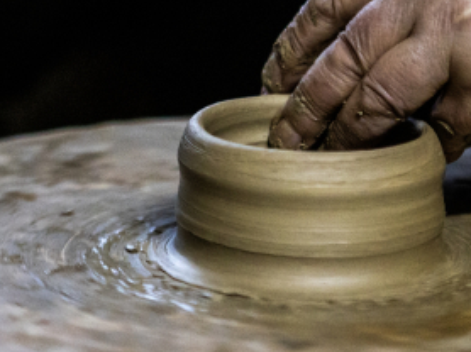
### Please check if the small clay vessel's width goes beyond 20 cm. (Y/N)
N

